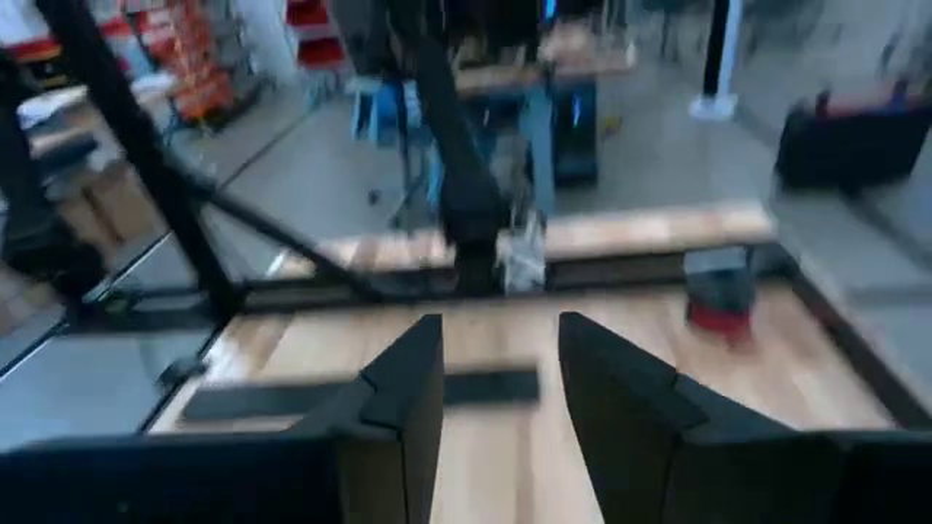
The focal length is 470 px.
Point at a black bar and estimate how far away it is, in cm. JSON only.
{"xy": [92, 63], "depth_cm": 47.4}
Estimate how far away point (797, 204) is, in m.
2.236
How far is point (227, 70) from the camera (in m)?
4.377
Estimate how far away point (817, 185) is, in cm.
223.1
